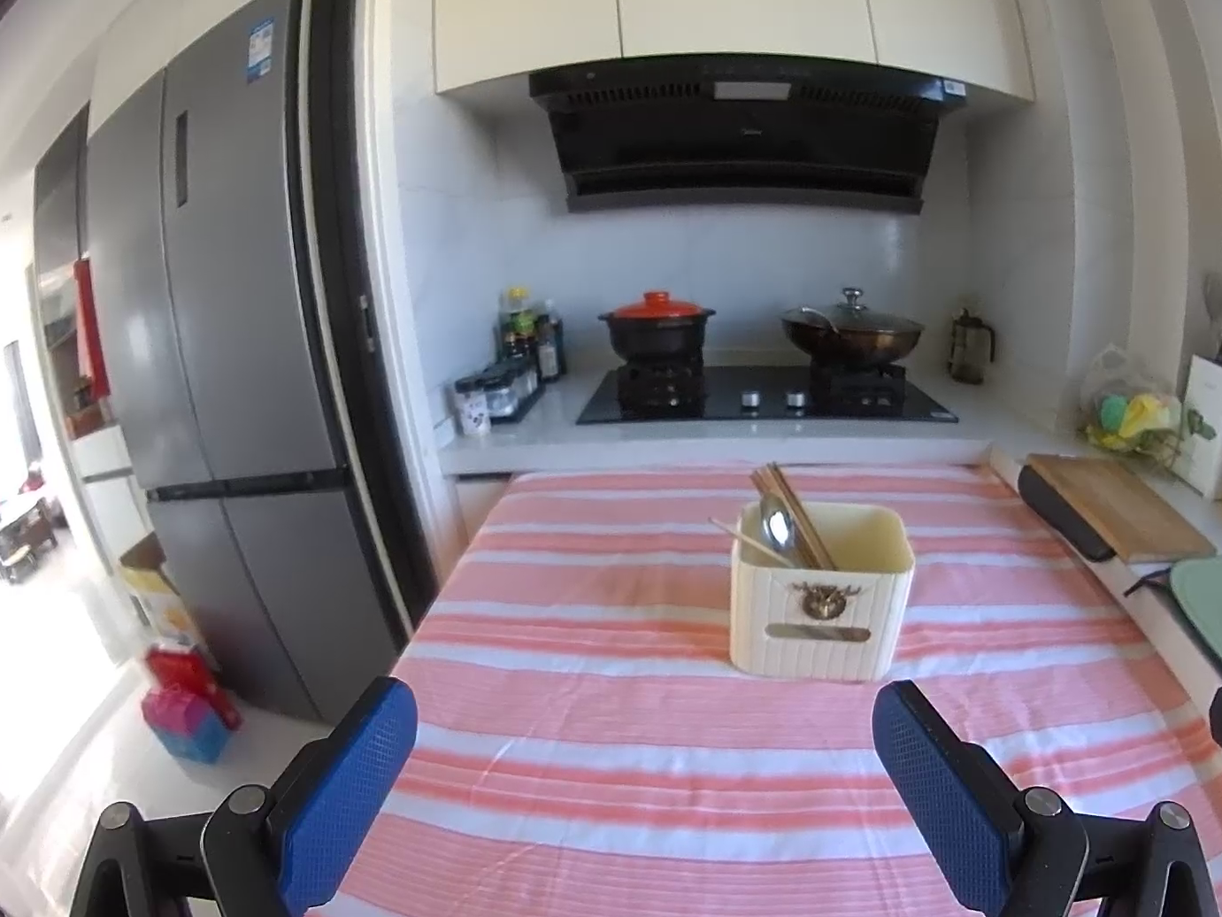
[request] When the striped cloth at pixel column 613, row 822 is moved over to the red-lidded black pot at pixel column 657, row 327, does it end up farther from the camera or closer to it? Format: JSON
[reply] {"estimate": "farther"}
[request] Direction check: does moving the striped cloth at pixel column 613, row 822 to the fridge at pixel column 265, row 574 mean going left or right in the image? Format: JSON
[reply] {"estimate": "left"}
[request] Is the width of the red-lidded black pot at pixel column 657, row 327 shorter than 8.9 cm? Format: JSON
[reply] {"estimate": false}
